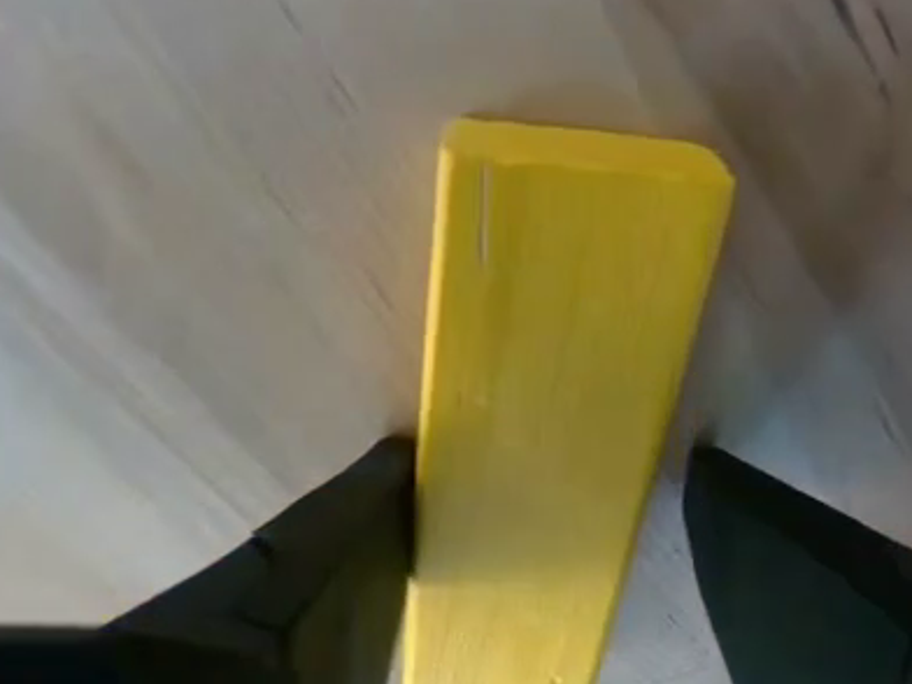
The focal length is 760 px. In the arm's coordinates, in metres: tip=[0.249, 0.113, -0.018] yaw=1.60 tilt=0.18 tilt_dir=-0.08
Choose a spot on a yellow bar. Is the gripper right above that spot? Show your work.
Yellow bar: pixel (557, 424)
Spot straight below the gripper: (563, 482)
Error right in the picture ~ -0.002 m
Error up in the picture ~ 0.021 m
Picture right, in the arm's axes = (cos(yaw), sin(yaw)) = (cos(1.60), sin(1.60)) = (-0.029, 1.000)
Picture up, in the arm's axes = (-sin(yaw), cos(yaw)) = (-1.000, -0.029)
Move = error right * picture right + error up * picture up = -0.002 * (-0.029, 1.000) + 0.021 * (-1.000, -0.029) = (-0.021, -0.003) m
Target = tip + move = (0.249, 0.113) + (-0.021, -0.003) = (0.228, 0.110) m
Length of the move = sqrt((-0.021)**2 + (-0.003)**2) = 0.021 m
Lined up (within 0.02 m)? 0.021 >= 0.02, so no
